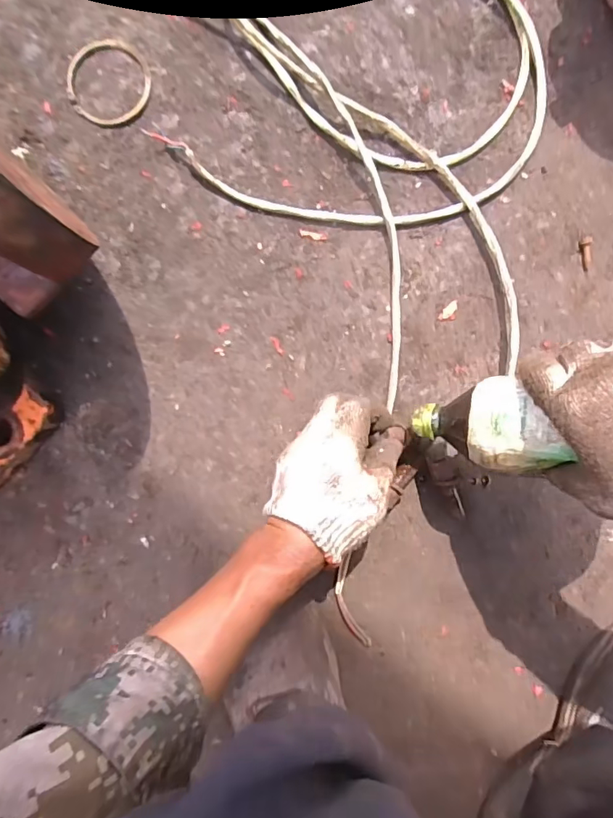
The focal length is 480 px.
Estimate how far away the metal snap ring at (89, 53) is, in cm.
46.8
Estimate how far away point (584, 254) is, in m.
0.470
